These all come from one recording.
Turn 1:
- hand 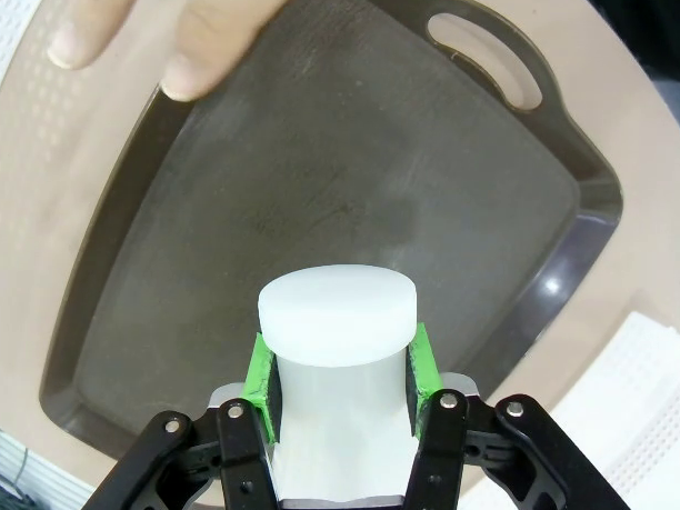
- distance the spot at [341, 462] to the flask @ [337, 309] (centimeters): 5
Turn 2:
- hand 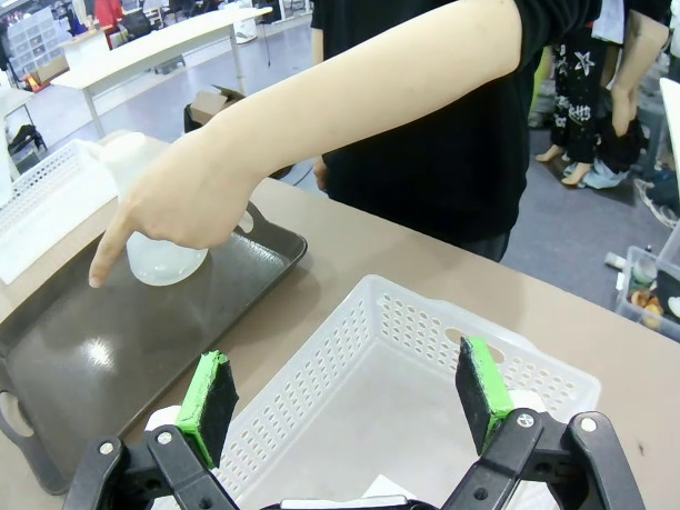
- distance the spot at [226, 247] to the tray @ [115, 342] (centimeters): 18
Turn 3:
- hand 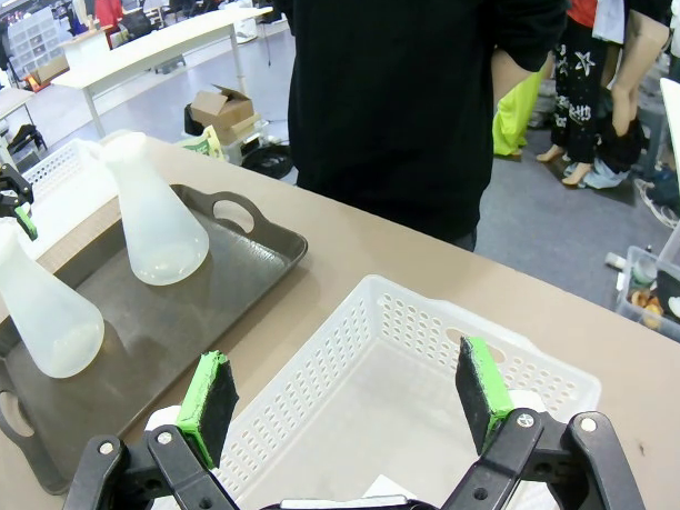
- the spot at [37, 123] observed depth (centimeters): 364
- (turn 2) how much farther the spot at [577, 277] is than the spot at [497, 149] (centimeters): 100
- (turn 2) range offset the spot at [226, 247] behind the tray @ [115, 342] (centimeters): 9
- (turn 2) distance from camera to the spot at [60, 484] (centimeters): 27
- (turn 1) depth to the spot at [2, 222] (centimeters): 22
